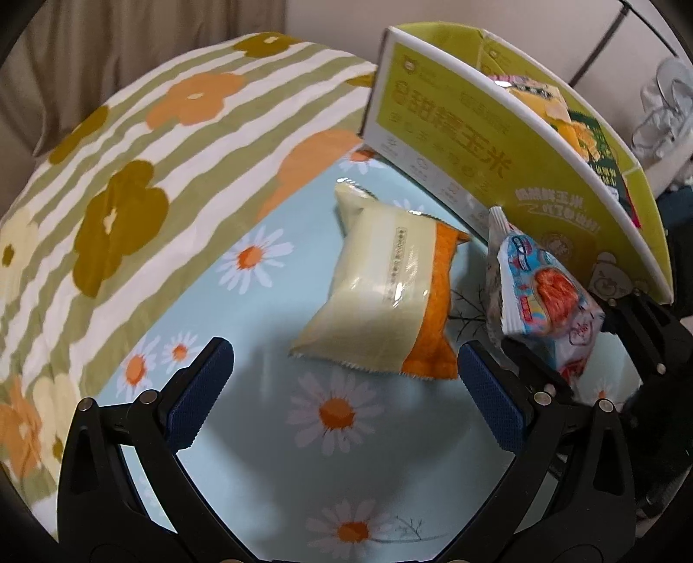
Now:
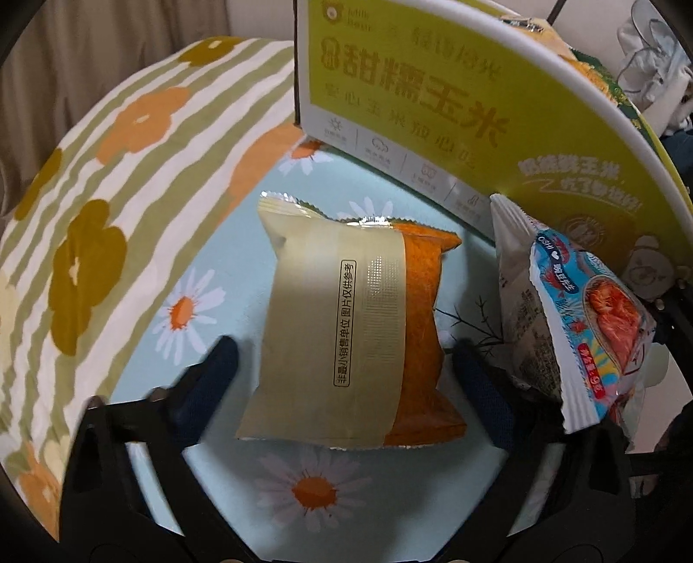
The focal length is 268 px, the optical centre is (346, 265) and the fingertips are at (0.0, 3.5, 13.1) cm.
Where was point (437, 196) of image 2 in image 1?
[457, 207]
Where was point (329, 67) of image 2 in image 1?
[398, 102]
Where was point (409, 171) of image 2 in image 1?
[440, 186]
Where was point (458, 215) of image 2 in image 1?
[470, 224]
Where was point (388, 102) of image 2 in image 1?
[434, 135]
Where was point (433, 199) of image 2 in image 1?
[453, 210]
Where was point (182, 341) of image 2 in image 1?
[249, 277]
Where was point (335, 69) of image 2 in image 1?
[401, 104]
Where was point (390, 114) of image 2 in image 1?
[433, 143]
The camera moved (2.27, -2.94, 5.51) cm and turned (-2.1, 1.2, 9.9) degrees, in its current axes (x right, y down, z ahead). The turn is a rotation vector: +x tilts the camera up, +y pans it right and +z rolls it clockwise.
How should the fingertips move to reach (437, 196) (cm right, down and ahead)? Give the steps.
Same point in image 1: (457, 207)
Lens distortion: too large to triangulate
Depth ~ 15.7 cm
Right of the camera ~ 5.7 cm
Down from the camera ~ -4.3 cm
From the fingertips = (right, down, depth) - fingertips = (5.7, -4.3, 15.7) - (0.0, 3.5, 13.1) = (5.7, -7.8, 2.6) cm
Between the fingers? no
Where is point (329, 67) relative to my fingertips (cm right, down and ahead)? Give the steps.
Same point in image 1: (398, 102)
Lens distortion: too large to triangulate
Depth ~ 11.8 cm
Right of the camera ~ -0.9 cm
Down from the camera ~ -10.9 cm
From the fingertips = (right, down, depth) - fingertips = (-0.9, -10.9, 11.8) - (0.0, 3.5, 13.1) = (-0.9, -14.4, -1.3) cm
Between the fingers? no
